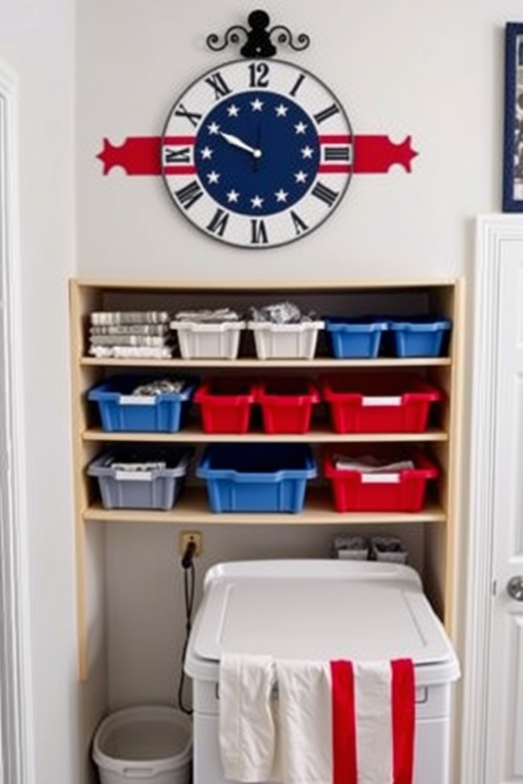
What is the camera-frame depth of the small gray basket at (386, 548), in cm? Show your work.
Opposite edges: (369, 548), (407, 553)
Physical span parallel to the image plane ≈ 11.4 cm
Apparent span = √((407 - 369)² + (553 - 548)²) = 38 px
Focal length ≈ 780 px
Depth = focal length × physical span / apparent span = 780 × 11.4 / 38 = 234.0 cm
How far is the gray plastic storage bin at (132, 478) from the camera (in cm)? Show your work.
Opposite edges: (86, 473), (185, 476)
Physical span parallel to the image plane ≈ 27.1 cm
Apparent span = √((185 - 86)² + (476 - 473)²) = 99 px
Depth = focal length × physical span / apparent span = 780 × 27.1 / 99 = 213.5 cm
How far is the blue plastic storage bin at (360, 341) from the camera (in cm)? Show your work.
Opposite edges: (325, 329), (387, 329)
Physical span parallel to the image plane ≈ 16.5 cm
Apparent span = 387 - 325 = 62 px
Depth = focal length × physical span / apparent span = 780 × 16.5 / 62 = 207.6 cm
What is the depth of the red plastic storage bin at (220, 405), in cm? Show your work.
Opposite edges: (194, 399), (254, 399)
Physical span parallel to the image plane ≈ 16.3 cm
Apparent span = 254 - 194 = 60 px
Depth = focal length × physical span / apparent span = 780 × 16.3 / 60 = 211.9 cm
